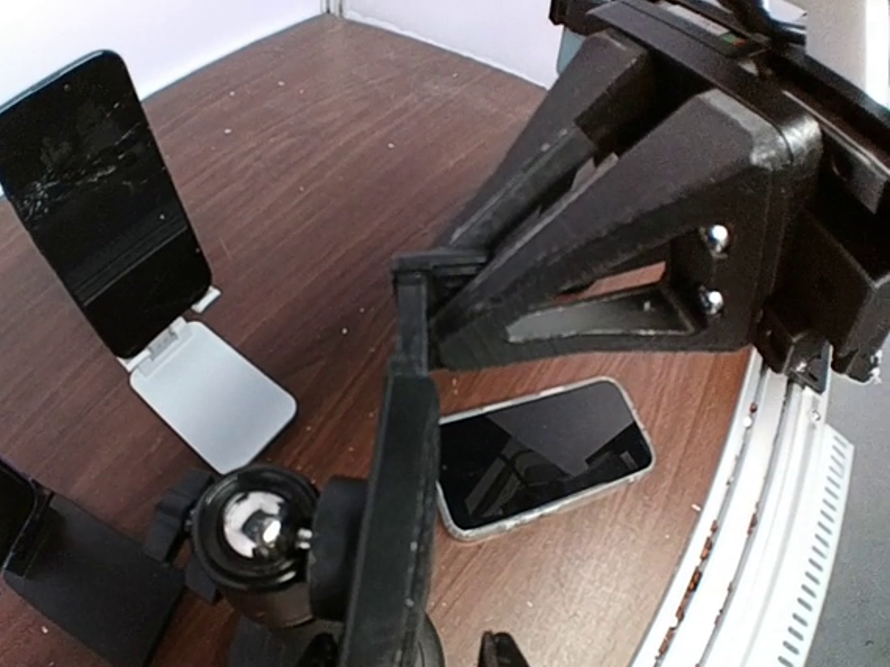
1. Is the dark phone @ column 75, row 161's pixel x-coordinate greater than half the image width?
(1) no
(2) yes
(1) no
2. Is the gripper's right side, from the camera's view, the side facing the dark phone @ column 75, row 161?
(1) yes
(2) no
(2) no
